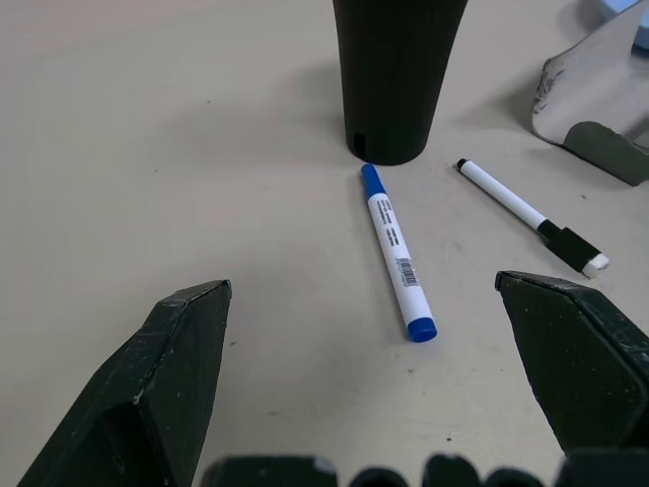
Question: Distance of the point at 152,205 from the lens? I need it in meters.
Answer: 0.230

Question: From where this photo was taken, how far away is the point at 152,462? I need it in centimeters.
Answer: 6.2

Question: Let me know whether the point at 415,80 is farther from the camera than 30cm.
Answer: No

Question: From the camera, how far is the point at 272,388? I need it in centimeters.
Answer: 16.5

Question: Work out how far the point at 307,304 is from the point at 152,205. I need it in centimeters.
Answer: 11.2

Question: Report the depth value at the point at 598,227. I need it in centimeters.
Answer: 21.3

